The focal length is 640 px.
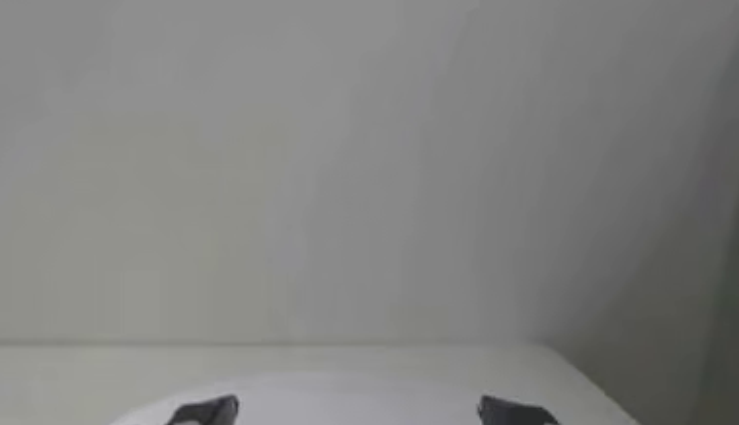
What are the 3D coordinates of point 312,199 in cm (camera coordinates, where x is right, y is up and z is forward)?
(-5.7, 1.2, 63.0)

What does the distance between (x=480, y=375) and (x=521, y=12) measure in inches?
13.60

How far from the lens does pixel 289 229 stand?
0.631 m

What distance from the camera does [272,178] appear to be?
620 millimetres

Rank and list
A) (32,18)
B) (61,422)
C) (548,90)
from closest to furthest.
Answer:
(61,422) < (32,18) < (548,90)

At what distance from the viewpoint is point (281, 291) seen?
63.9 centimetres

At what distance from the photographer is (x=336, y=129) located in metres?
0.622

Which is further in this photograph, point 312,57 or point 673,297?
point 673,297

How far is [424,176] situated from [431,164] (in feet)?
0.045

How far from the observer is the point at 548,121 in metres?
0.652

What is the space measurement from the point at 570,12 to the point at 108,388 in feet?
1.801

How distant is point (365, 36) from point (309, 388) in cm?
32.7

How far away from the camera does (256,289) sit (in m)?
0.635

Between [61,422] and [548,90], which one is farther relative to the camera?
[548,90]

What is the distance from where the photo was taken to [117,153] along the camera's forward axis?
0.596 metres

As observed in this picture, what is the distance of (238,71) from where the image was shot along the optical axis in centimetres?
60.0

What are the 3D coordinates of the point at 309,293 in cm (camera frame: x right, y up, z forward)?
(-6.2, -8.3, 64.4)

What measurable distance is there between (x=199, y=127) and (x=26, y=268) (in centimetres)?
21.9

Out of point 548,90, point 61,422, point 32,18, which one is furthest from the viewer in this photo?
point 548,90

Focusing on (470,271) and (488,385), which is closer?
(488,385)

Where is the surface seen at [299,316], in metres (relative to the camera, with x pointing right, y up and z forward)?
(-0.073, -0.107, 0.646)

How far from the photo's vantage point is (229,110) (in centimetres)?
60.4

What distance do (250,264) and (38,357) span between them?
0.220 meters
